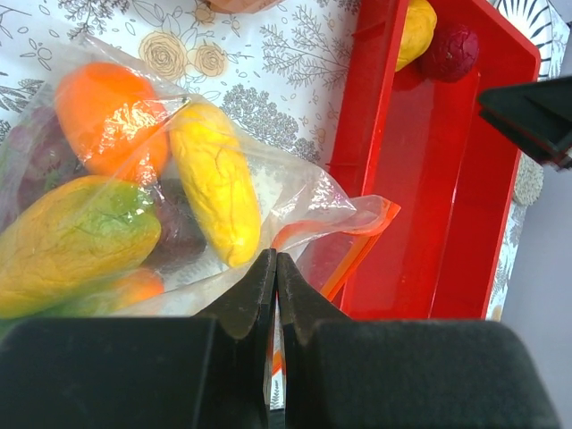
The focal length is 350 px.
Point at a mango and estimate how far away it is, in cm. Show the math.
Location: (92, 230)
Edges: (45, 195), (88, 284)
Apparent span = √((88 - 45)² + (284 - 195)²) = 99 px
Real span ≈ 5.6 cm
Depth = focal length · real span / apparent span = 350 · 5.6 / 99 = 19.8 cm
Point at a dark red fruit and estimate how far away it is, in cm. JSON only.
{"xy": [450, 58], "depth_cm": 40.5}
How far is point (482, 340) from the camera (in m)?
0.031
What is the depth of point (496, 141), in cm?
49.7
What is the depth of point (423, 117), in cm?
47.2
